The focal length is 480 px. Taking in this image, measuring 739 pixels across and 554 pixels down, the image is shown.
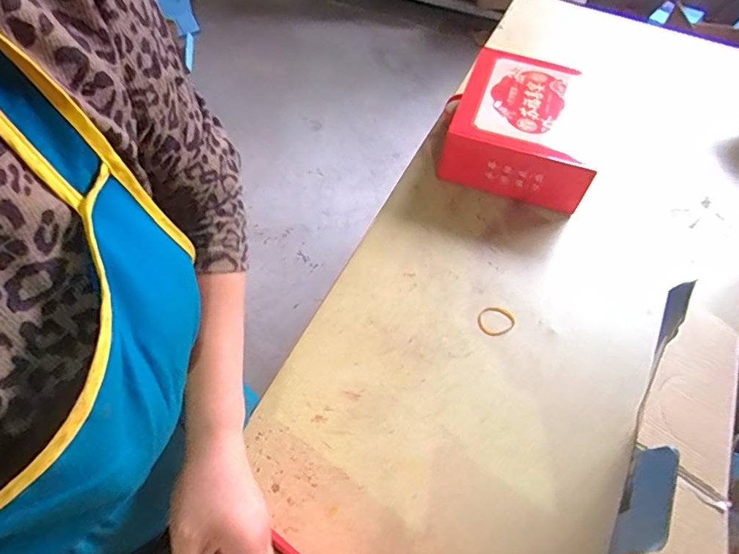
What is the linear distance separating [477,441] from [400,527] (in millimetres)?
156

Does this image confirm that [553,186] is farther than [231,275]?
Yes

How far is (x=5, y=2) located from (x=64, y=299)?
4.75 inches

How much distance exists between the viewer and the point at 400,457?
642mm

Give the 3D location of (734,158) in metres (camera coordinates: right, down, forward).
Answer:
(0.841, -0.275, 1.109)

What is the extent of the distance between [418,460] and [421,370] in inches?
5.32

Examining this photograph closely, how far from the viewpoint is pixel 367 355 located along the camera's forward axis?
2.411 ft

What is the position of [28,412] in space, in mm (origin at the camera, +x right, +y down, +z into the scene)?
(-148, 59, 209)

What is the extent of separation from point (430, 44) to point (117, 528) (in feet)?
8.869

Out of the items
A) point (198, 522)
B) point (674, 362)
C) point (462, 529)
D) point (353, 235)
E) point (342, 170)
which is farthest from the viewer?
point (342, 170)

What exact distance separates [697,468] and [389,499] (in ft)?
1.129

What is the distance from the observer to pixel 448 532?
59.8cm

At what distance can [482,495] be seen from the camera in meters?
0.625

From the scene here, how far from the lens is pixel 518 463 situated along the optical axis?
0.658m

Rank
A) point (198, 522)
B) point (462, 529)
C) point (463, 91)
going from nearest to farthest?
point (198, 522) < point (462, 529) < point (463, 91)

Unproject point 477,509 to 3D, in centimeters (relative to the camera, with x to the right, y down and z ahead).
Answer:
(13.8, 29.8, 61.4)

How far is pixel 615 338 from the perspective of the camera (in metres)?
0.779

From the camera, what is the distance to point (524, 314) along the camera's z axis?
79.2 cm

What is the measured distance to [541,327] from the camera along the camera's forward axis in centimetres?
78.7

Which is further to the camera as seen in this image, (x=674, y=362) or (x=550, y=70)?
(x=550, y=70)

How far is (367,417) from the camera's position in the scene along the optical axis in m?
0.676

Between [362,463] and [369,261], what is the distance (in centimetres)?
34.6
